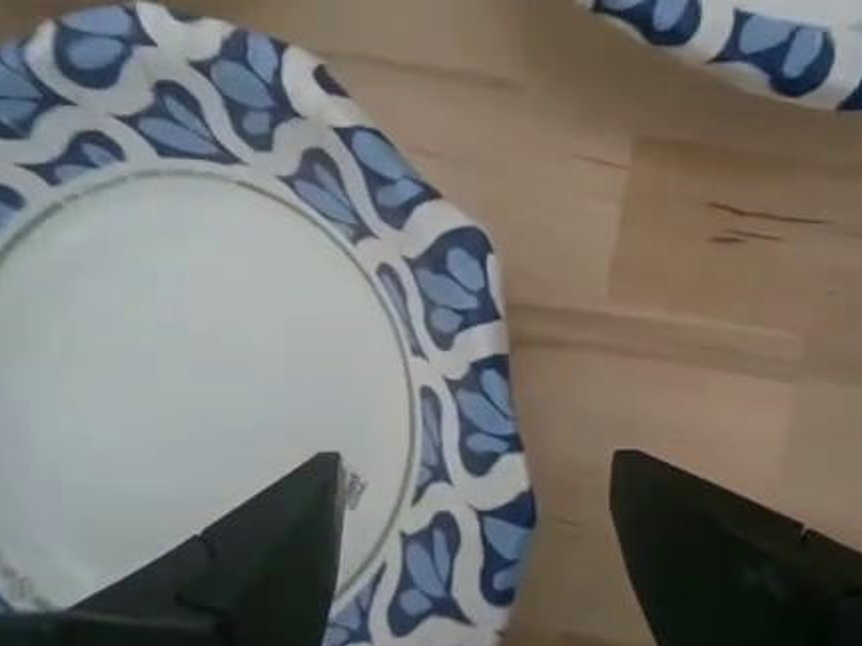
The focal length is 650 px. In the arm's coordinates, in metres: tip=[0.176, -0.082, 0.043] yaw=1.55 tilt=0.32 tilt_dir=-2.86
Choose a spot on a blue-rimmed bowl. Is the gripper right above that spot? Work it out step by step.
Blue-rimmed bowl: pixel (819, 52)
Where the gripper would land: (477, 420)
Error right in the image ~ 0.065 m
Error up in the image ~ 0.077 m
Image right, in the arm's axes = (cos(yaw), sin(yaw)) = (cos(1.55), sin(1.55)) = (0.021, 1.000)
Image up, in the arm's axes = (-sin(yaw), cos(yaw)) = (-1.000, 0.021)
Move = error right * image right + error up * image up = 0.065 * (0.021, 1.000) + 0.077 * (-1.000, 0.021) = (-0.076, 0.067) m
Goal = tip + move = (0.176, -0.082) + (-0.076, 0.067) = (0.100, -0.015) m
Distance to move = sqrt((-0.076)**2 + 0.067**2) = 0.101 m
Lined up (within 0.02 m)? 0.101 >= 0.02, so no
